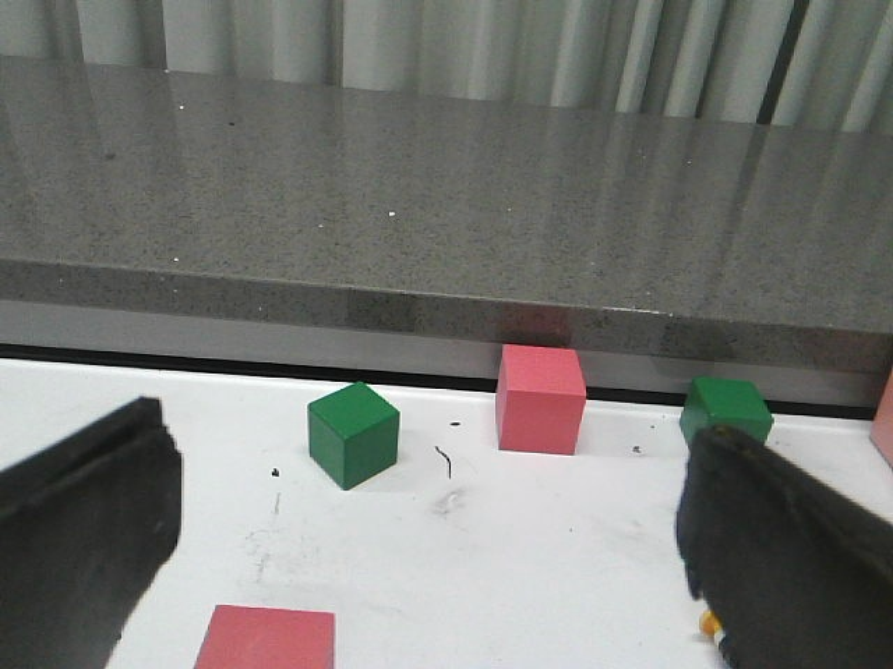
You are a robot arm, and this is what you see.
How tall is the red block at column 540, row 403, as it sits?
It's 5.9 cm tall.
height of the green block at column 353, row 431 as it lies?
Its top is 4.8 cm up.
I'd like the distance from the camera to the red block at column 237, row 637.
Roughly 32.1 cm from the viewpoint.
